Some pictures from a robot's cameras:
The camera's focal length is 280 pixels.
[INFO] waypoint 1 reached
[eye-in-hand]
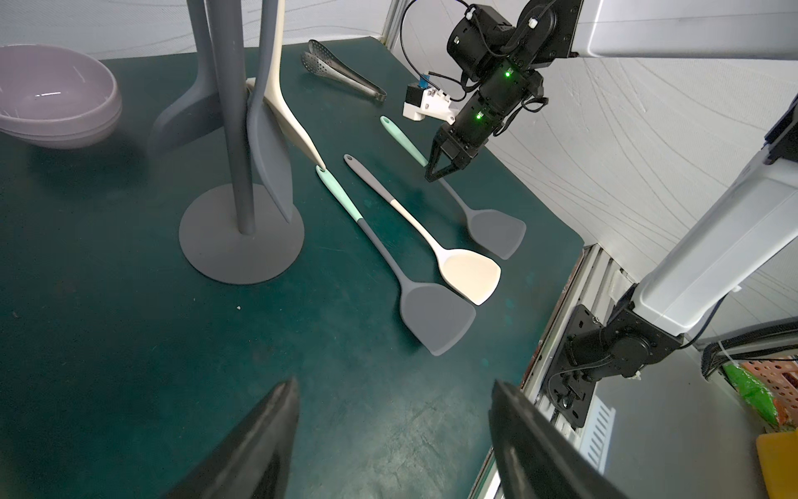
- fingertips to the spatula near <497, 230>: 44.7 cm.
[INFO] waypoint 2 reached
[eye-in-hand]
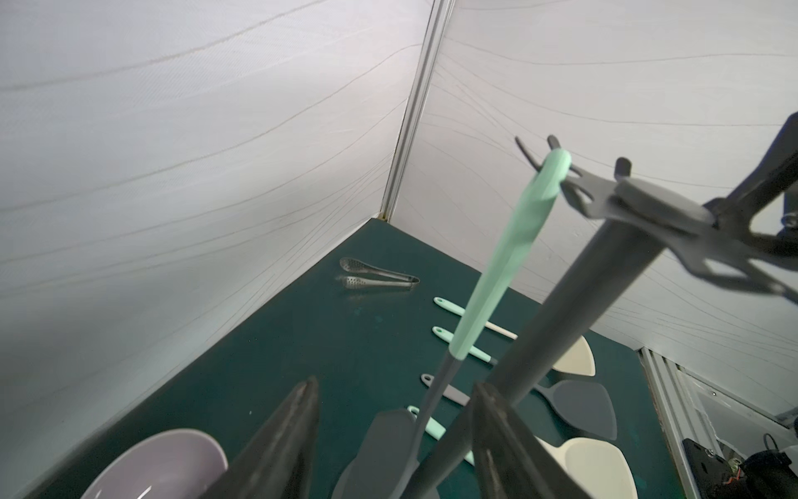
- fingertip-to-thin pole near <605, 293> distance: 8.1 cm.
